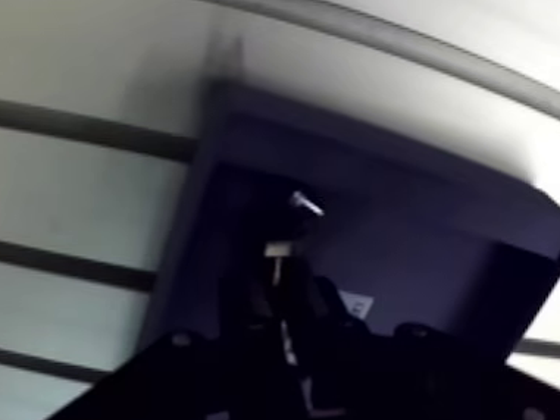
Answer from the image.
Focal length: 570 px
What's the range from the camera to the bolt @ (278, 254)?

17.0 centimetres

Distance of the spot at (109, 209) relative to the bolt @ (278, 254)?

5.5 centimetres

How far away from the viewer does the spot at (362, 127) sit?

16.4 centimetres

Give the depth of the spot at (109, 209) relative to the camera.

17.4 centimetres

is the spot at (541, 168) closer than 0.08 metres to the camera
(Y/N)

N

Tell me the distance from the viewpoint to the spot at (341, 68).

16.4 centimetres

